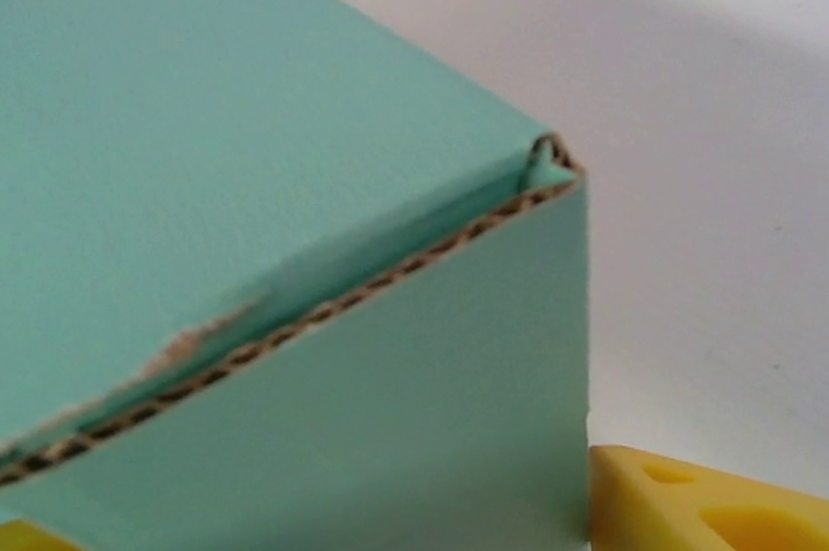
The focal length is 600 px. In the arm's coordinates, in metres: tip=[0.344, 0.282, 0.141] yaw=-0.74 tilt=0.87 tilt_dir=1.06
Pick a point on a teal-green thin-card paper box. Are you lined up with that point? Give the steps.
Teal-green thin-card paper box: pixel (267, 259)
Going straight down, the gripper lands at: (387, 480)
Offset right in the picture ≈ 0.005 m (measured in the arm's xy plane; from this camera angle, the point appears left of the landing spot)
Offset up in the picture ≈ 0.017 m
Picture right, in the arm's axes = (cos(yaw), sin(yaw)) = (cos(-0.74), sin(-0.74)) = (0.738, -0.674)
Picture up, in the arm's axes = (-sin(yaw), cos(yaw)) = (0.674, 0.738)
Move = offset right * picture right + offset up * picture up = 0.005 * (0.738, -0.674) + 0.017 * (0.674, 0.738) = (0.015, 0.009) m
Goal = tip + move = (0.344, 0.282) + (0.015, 0.009) = (0.359, 0.291) m
Length of the move = sqrt(0.015^2 + 0.009^2) = 0.017 m
Lined up (within 0.02 m)? 0.017 < 0.02, so yes
